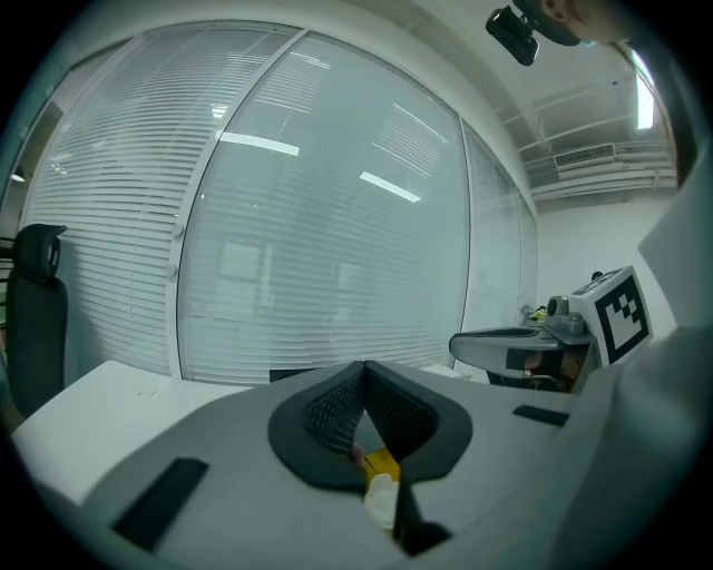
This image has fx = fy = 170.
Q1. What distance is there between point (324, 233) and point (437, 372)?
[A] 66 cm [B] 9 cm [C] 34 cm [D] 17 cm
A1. A

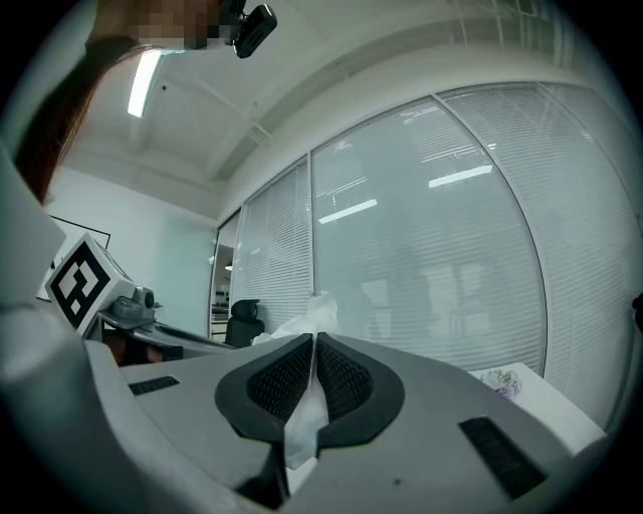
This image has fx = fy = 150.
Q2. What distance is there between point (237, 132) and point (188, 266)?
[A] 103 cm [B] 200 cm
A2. B

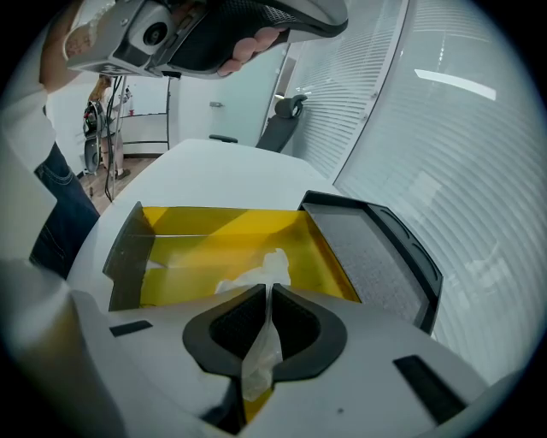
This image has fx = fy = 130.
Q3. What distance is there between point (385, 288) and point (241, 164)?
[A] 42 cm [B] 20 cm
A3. A

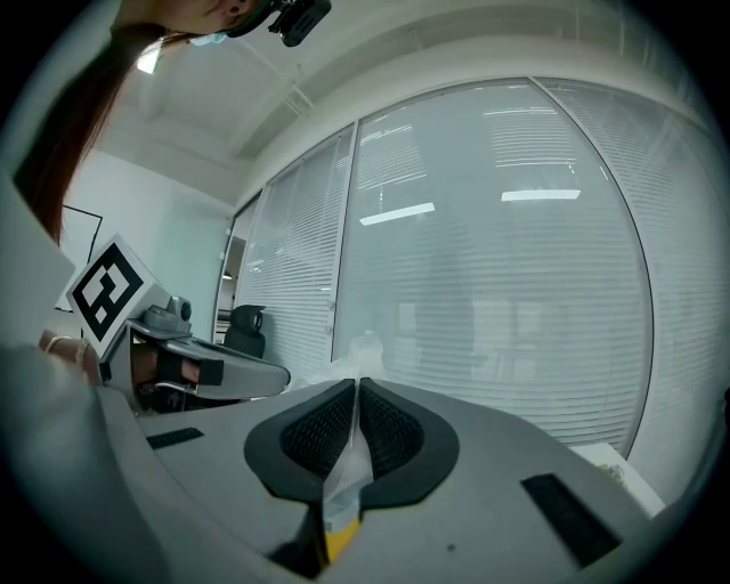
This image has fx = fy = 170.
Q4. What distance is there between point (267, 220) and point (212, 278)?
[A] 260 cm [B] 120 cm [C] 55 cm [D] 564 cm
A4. B

